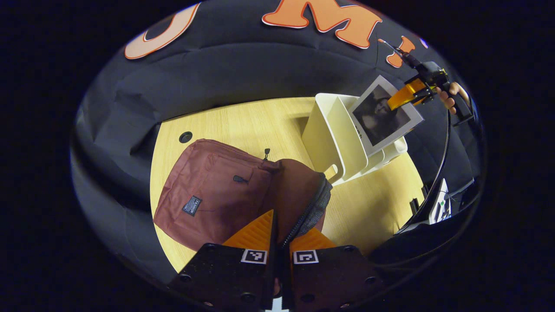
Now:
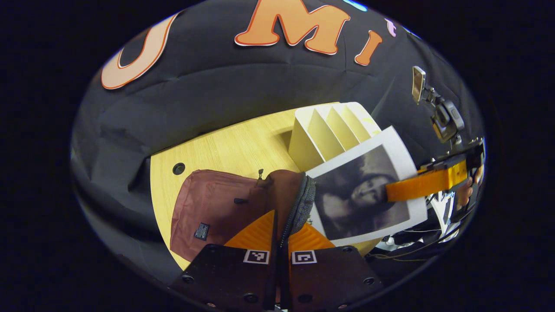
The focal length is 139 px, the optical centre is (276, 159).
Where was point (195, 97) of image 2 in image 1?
[214, 69]
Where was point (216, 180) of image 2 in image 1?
[218, 152]
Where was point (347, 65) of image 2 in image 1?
[378, 63]
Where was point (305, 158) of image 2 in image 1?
[318, 146]
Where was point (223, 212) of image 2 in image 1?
[218, 187]
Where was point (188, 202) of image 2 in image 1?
[185, 171]
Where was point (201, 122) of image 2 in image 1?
[217, 94]
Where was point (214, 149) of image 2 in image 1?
[226, 123]
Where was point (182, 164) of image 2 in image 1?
[190, 133]
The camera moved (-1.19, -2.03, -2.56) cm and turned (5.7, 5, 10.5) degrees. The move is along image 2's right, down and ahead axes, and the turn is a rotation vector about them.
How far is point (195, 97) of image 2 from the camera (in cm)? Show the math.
Match in image 1: (214, 69)
Lens distortion: too large to triangulate
Depth ~ 32.6 cm
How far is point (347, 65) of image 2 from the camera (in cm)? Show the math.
Match in image 1: (378, 63)
Lens distortion: too large to triangulate
Depth ~ 40.8 cm
